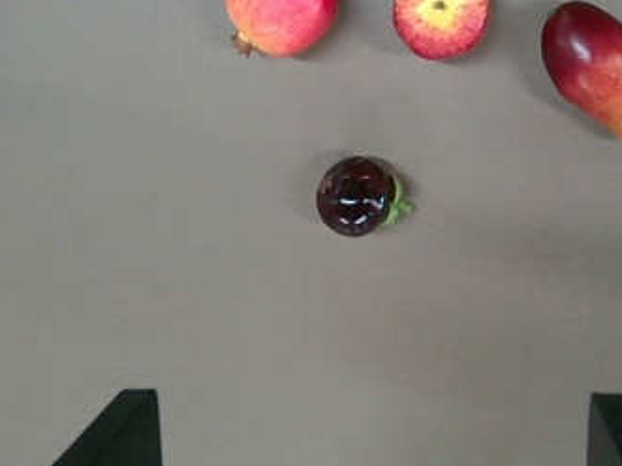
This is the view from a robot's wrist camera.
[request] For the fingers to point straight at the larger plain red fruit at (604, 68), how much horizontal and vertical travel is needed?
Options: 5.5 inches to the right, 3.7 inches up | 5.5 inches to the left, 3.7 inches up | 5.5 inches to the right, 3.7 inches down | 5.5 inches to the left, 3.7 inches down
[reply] 5.5 inches to the right, 3.7 inches up
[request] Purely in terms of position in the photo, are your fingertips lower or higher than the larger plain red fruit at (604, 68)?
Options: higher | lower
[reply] lower
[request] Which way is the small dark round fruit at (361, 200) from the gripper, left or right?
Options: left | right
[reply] left
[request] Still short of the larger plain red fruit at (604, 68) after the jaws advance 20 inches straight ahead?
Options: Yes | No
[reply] No
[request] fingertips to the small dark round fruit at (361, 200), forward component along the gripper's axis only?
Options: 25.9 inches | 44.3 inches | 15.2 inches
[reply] 15.2 inches
